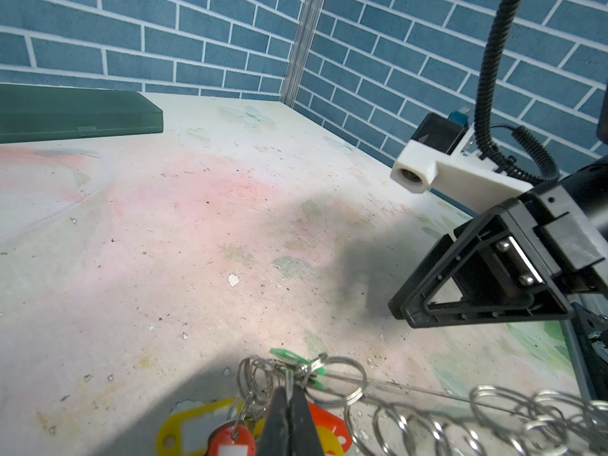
Of the green tag at pixel [295, 359] and the yellow tag at pixel [192, 426], nearest the camera position is the yellow tag.
From the camera's viewpoint, the farther of the spot at [490, 157] and the spot at [390, 122] is the spot at [390, 122].
Comparing how far the spot at [518, 40] and the spot at [121, 169] are from the camera, the farther is the spot at [518, 40].
The depth gap between the spot at [555, 136] and the farther spot at [412, 98] is 11.6 centimeters.
